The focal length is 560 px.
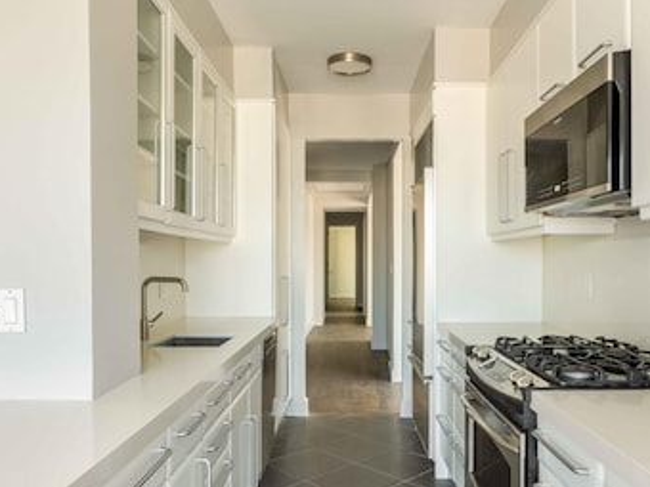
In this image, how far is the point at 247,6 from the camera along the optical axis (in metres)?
3.42

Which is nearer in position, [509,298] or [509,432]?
[509,432]

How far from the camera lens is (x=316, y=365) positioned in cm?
687

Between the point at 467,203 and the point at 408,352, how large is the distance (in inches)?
62.4

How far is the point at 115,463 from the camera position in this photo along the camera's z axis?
1140mm

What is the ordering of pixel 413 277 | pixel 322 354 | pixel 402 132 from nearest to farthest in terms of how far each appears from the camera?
pixel 413 277, pixel 402 132, pixel 322 354

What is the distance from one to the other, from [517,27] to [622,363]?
1921 mm

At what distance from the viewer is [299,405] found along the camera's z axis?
15.2 ft

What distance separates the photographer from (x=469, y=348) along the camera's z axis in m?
2.39

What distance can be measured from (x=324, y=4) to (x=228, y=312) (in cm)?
205

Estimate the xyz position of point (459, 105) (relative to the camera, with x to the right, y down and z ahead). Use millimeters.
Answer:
(837, -838, 3486)

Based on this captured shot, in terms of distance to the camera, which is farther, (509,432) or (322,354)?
(322,354)

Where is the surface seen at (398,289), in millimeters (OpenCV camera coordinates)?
(824, 518, 6159)

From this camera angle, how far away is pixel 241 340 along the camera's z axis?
9.02 ft

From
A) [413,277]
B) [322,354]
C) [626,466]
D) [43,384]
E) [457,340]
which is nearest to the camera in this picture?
[626,466]

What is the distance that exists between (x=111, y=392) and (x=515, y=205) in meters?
2.08

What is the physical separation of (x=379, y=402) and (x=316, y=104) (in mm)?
2724

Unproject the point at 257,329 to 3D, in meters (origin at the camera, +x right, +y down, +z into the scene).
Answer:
(-0.39, 0.50, 3.25)

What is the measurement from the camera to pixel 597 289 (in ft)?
8.12

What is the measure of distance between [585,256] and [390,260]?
13.3 feet

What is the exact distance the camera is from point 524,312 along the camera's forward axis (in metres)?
3.32

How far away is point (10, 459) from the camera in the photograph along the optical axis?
3.61ft

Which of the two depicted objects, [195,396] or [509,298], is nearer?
[195,396]
